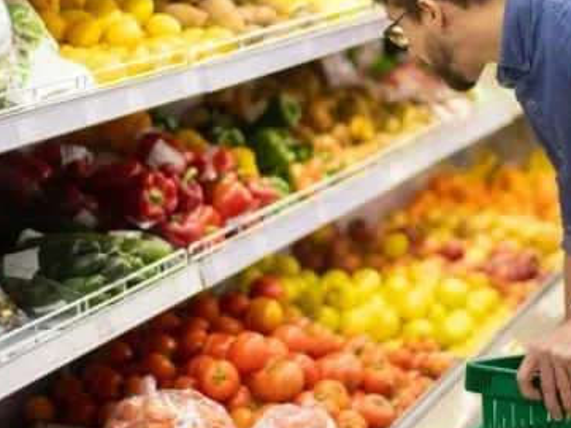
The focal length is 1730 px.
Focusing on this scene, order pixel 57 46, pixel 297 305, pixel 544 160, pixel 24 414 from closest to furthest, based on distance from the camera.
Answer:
pixel 57 46 → pixel 24 414 → pixel 297 305 → pixel 544 160

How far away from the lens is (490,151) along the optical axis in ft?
25.9

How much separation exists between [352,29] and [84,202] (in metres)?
1.26

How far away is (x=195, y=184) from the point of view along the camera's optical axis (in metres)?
4.35

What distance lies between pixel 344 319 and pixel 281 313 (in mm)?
376

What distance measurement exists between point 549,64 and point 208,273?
5.01ft

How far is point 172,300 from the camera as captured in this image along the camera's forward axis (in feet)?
12.3

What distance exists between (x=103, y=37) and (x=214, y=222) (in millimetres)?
535

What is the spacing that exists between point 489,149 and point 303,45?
3469 mm

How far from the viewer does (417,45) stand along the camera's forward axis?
8.85 ft

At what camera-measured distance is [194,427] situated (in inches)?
156

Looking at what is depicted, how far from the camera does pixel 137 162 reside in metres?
4.25

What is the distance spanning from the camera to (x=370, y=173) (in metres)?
5.18

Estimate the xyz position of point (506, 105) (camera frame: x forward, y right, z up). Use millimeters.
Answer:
(6700, 862, 424)

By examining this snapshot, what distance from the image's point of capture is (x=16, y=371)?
10.0 feet

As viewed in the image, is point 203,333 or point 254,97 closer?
point 203,333

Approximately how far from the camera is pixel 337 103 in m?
5.93

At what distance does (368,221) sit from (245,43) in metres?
2.17

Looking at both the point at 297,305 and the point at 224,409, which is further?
the point at 297,305

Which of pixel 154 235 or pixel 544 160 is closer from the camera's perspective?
pixel 154 235

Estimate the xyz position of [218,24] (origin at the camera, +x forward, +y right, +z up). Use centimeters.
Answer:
(463, -18, 51)

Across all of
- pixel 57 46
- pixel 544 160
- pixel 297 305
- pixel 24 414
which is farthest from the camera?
pixel 544 160

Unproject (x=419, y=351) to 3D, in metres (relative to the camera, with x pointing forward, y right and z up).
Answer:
(5.10, 0.40, -0.41)
